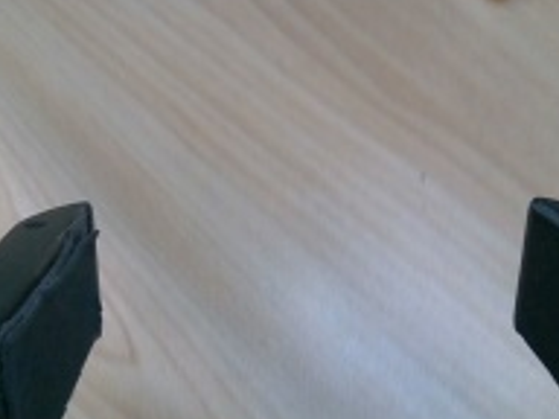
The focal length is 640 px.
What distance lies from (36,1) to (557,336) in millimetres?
178

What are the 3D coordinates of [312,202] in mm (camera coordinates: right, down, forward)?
(10, -2, 189)

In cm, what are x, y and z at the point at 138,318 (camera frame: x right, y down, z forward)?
(-3.6, 2.8, 16.0)

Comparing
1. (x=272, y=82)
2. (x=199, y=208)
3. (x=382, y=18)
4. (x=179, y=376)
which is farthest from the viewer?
(x=382, y=18)

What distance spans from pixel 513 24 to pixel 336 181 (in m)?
0.11

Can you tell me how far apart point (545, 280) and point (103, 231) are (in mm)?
114

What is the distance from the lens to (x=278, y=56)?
21.1 centimetres

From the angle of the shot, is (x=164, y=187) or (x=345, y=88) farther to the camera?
(x=345, y=88)

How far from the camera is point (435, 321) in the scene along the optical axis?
0.18 metres

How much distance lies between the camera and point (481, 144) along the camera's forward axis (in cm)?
21.7

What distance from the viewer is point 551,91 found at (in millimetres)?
237

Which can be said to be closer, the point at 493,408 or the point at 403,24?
the point at 493,408

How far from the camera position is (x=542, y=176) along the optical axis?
0.712 feet

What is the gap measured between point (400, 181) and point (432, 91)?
42mm

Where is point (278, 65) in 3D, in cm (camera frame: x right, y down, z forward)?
(-0.1, -4.8, 21.0)

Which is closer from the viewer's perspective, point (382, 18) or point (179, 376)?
point (179, 376)

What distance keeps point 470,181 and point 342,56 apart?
0.06 m

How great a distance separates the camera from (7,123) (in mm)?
175

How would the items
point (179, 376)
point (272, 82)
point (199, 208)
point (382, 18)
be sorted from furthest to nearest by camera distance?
1. point (382, 18)
2. point (272, 82)
3. point (199, 208)
4. point (179, 376)

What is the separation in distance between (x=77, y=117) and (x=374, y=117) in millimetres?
94

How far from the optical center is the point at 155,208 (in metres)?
0.17

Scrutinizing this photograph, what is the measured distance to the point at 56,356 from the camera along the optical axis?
0.264 ft

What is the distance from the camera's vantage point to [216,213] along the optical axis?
0.18m
